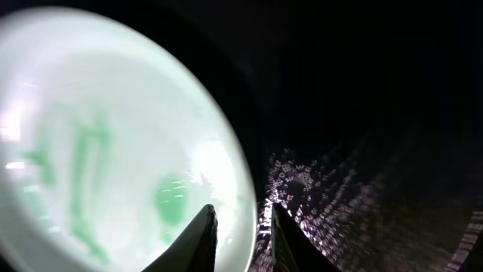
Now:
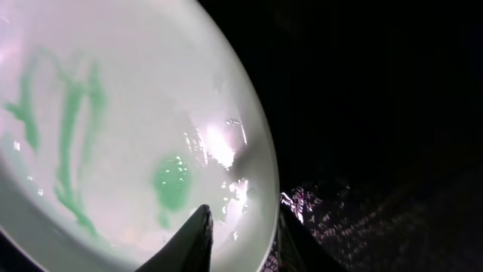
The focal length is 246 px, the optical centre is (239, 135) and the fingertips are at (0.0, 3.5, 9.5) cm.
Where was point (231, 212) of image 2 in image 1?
[223, 219]
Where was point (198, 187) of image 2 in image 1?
[193, 200]
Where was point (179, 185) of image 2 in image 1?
[177, 201]
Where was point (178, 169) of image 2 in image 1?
[175, 187]
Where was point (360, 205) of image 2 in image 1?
[322, 195]
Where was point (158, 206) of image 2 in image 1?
[159, 223]
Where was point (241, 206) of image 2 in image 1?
[232, 212]
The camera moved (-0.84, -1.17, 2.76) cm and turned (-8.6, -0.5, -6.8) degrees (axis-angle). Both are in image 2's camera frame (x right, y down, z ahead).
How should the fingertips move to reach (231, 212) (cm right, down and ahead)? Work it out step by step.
In image 1: (223, 219)
Lens distortion: small
Without the rotation = (223, 219) rotated by (8.6, 0.5, 6.8) degrees = (218, 177)
Parallax in y = 177 − 212 = -35 px
Pixels from centre = 177 − 135 = 42 px
Depth = (focal length × move down − pixels from centre × move ahead) ÷ parallax = (246 × (-1.17) − 42 × 2.76) ÷ (-35) = (-287.82 − 115.92) ÷ (-35) = -403.74 ÷ (-35) = 11.5 cm
Right of the camera = (x − centre x) × depth ÷ focal length = (231 − 239) × 11.5 ÷ 246 = -0.4 cm
Down from the camera = (y − centre y) × depth ÷ focal length = (212 − 135) × 11.5 ÷ 246 = 3.6 cm
Offset = (right, down, depth) − fingertips = (-0.4, 3.6, 11.5) − (0.0, 3.5, 9.5) = (-0.4, 0.1, 2.0) cm
Is that point where the fingertips would close? no
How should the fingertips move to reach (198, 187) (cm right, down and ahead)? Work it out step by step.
In image 1: (193, 200)
Lens distortion: small
Without the rotation = (193, 200) rotated by (8.6, 0.5, 6.8) degrees = (191, 156)
Parallax in y = 156 − 187 = -31 px
Pixels from centre = 156 − 135 = 21 px
Depth = (focal length × move down − pixels from centre × move ahead) ÷ parallax = (246 × (-1.17) − 21 × 2.76) ÷ (-31) = (-287.82 − 57.96) ÷ (-31) = -345.78 ÷ (-31) = 11.2 cm
Right of the camera = (x − centre x) × depth ÷ focal length = (198 − 239) × 11.2 ÷ 246 = -1.9 cm
Down from the camera = (y − centre y) × depth ÷ focal length = (187 − 135) × 11.2 ÷ 246 = 2.4 cm
Offset = (right, down, depth) − fingertips = (-1.9, 2.4, 11.2) − (0.0, 3.5, 9.5) = (-1.9, -1.1, 1.7) cm
Is that point where the fingertips would close? no
